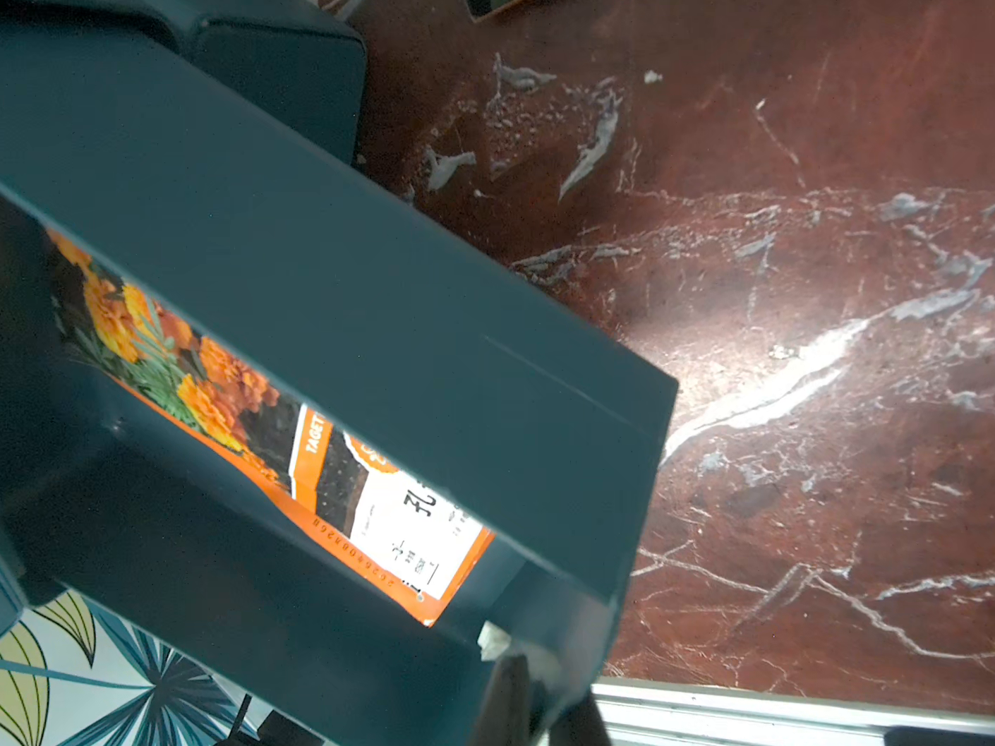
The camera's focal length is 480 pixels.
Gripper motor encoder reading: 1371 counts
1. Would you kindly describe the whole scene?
A dark teal, open container lies at an angle on a reddish-brown surface with pale marble-like veins, and inside it is a packet with an orange border and a picture of orange flowers. A bright reflection shines on the surface to the right. At the lower left there is a pale area with a blue and yellow-green leaf pattern.
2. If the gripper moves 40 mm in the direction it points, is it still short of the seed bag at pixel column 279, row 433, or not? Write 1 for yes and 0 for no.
1
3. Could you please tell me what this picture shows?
The picture shows a dark box-shaped container with a flower-covered packet inside it, on a reddish-brown marbled surface.
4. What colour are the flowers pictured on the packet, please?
The flowers are orange and yellow-orange.
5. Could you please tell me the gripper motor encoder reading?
The gripper motor encoder reads 1371 counts.
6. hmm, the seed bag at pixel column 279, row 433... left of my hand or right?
left
